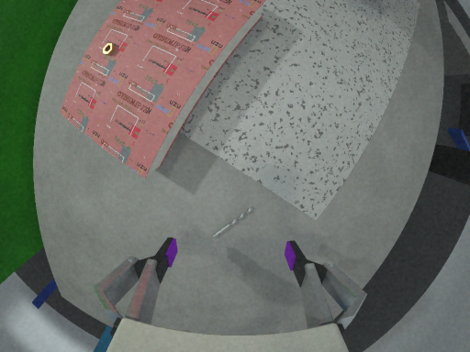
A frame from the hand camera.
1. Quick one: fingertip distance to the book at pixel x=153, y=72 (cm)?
The Euclidean distance from the gripper fingertips to the book at pixel x=153, y=72 is 14.9 centimetres.
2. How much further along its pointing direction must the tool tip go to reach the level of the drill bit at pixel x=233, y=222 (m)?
Along the tool axis, the drill bit at pixel x=233, y=222 sits beyond the tool tip by 0.043 metres.
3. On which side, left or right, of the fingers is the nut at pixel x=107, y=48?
To line up with the nut at pixel x=107, y=48, the gripper must shift left.
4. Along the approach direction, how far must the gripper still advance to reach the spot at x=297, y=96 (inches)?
Along the tool axis, the spot at x=297, y=96 sits beyond the tool tip by 1.8 inches.
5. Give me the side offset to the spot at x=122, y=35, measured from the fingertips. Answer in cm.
I need to move sideways to line up with the spot at x=122, y=35, and the move is 9.2 centimetres to the left.
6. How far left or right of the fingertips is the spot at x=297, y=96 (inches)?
The left/right gap between the gripper fingers and the spot at x=297, y=96 measures 2.4 inches to the right.
